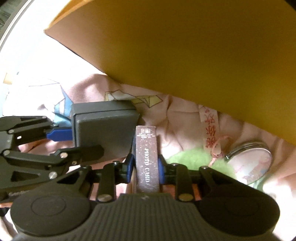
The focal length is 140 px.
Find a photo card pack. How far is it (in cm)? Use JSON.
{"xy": [147, 159], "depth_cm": 11.3}
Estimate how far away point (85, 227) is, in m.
0.036
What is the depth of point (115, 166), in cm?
9.5
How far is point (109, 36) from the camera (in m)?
0.061
